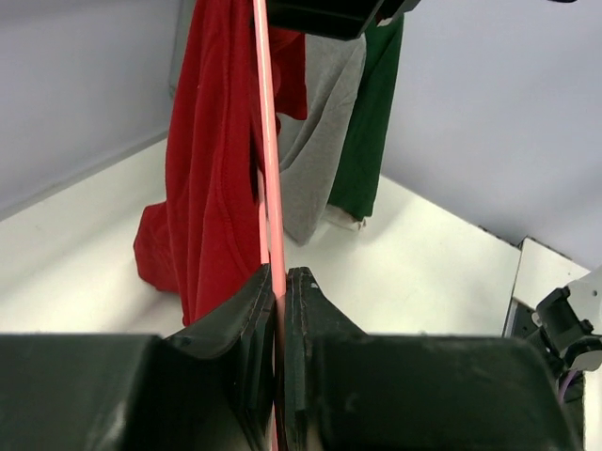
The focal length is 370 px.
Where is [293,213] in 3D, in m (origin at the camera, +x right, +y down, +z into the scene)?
(-0.007, -0.027, 0.575)

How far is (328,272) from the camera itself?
1.922 feet

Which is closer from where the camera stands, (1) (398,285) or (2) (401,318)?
(2) (401,318)

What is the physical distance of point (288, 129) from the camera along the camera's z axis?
55.4 cm

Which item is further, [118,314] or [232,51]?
[118,314]

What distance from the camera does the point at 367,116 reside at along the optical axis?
46.6 centimetres

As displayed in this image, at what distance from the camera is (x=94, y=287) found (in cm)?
48.9

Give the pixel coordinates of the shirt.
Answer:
(202,169)

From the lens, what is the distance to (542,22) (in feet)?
1.815

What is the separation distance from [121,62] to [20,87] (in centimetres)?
16.3

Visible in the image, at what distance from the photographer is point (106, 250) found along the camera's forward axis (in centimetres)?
53.3

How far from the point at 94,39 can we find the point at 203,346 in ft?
2.095

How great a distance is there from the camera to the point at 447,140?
0.726 metres

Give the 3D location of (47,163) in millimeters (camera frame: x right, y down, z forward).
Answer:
(-402, -108, 584)

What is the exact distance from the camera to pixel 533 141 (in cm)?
64.5

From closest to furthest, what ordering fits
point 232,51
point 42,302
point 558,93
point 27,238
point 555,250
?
point 232,51
point 42,302
point 27,238
point 558,93
point 555,250

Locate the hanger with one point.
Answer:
(270, 159)

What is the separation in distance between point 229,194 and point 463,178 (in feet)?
2.204

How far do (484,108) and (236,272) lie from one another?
2.078 feet
